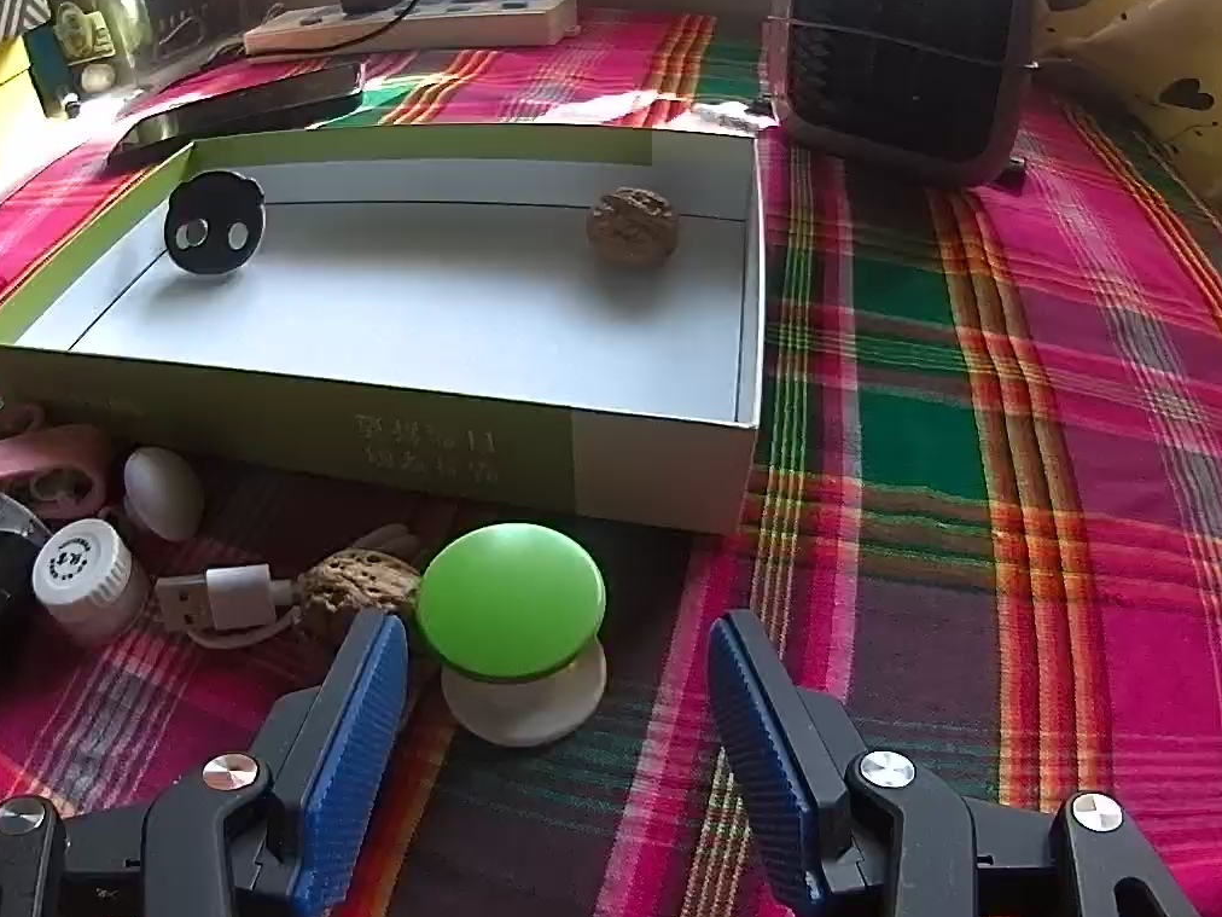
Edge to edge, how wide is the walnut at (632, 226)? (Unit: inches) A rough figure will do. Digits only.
1
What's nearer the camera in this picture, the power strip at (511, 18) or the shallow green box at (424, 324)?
shallow green box
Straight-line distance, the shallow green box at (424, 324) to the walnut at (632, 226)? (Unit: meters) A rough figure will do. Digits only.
0.07
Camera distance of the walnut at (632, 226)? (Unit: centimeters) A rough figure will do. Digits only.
23
